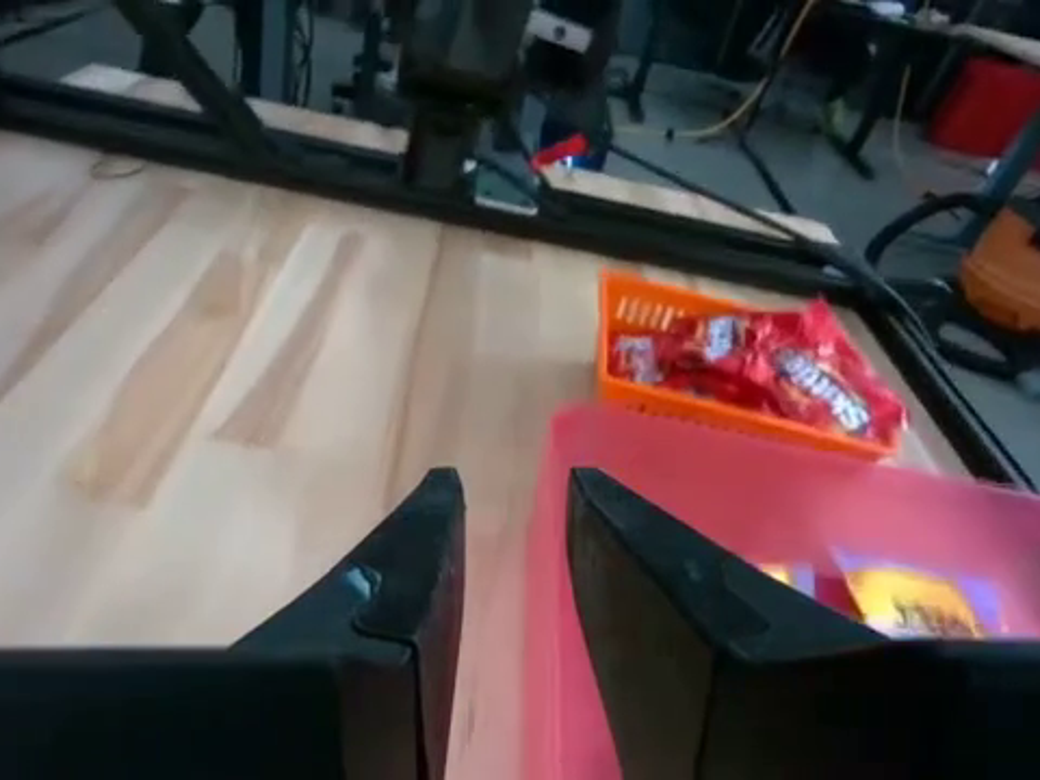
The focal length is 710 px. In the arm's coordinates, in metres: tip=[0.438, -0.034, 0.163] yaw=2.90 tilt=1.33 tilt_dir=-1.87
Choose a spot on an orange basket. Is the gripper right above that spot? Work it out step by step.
Orange basket: pixel (638, 304)
Spot straight below the gripper: below the image
Gap right in the image: about 0.115 m
Gap up in the image: about 0.291 m
Image right, in the arm's axes = (cos(yaw), sin(yaw)) = (cos(2.90), sin(2.90)) = (-0.971, 0.239)
Image up, in the arm's axes = (-sin(yaw), cos(yaw)) = (-0.239, -0.971)
Move = gap right * image right + gap up * image up = 0.115 * (-0.971, 0.239) + 0.291 * (-0.239, -0.971) = (-0.181, -0.255) m
Goal = tip + move = (0.438, -0.034) + (-0.181, -0.255) = (0.257, -0.289) m
Length of the move = sqrt((-0.181)^2 + (-0.255)^2) = 0.313 m
Lined up (within 0.02 m)? 0.313 >= 0.02, so no
